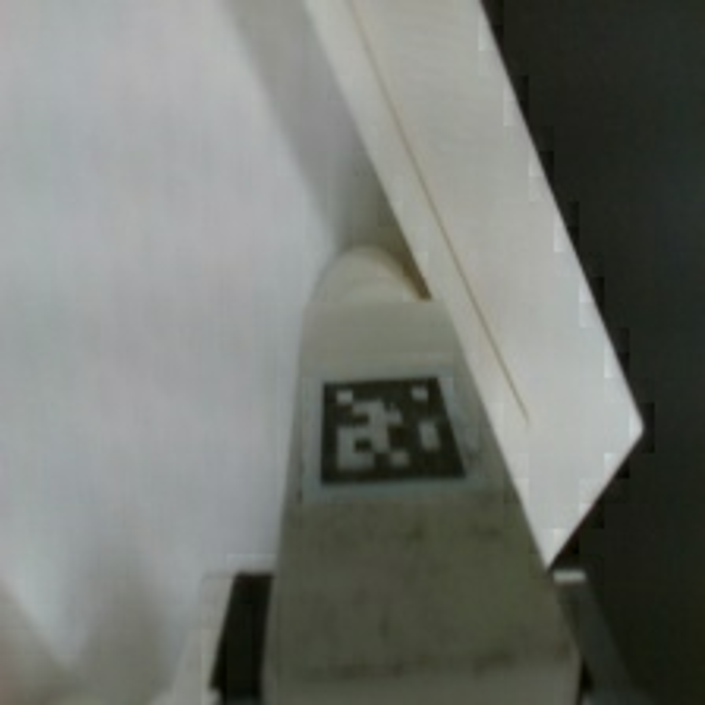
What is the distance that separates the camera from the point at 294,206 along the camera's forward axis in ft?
0.43

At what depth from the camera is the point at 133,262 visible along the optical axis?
0.426ft

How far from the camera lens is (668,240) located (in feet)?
0.46

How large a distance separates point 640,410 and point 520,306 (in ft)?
0.20

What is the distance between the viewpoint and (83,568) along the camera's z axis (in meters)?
0.14

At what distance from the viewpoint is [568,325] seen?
113 millimetres

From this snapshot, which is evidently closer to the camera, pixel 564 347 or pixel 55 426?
pixel 564 347

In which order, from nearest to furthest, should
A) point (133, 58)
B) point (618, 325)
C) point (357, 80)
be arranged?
1. point (357, 80)
2. point (133, 58)
3. point (618, 325)

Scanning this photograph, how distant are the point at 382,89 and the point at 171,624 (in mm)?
106

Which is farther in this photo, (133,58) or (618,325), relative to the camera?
(618,325)

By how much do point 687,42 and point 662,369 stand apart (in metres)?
0.05

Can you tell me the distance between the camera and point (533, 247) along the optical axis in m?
0.11

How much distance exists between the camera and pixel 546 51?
0.424 ft

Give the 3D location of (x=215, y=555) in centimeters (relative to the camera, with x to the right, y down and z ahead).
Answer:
(-4.1, 3.4, 14.4)

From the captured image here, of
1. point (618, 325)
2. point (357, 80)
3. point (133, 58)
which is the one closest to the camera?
point (357, 80)

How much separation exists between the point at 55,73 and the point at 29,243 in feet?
0.08

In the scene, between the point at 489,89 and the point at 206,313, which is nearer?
the point at 489,89

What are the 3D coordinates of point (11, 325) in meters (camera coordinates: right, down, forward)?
(-0.091, -0.003, 0.131)

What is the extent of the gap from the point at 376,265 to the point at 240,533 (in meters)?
0.06

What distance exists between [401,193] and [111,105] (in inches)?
2.91

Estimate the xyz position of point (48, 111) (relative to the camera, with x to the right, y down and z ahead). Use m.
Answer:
(-0.076, -0.033, 0.123)

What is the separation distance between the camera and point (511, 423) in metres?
0.12

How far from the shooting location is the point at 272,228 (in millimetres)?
131
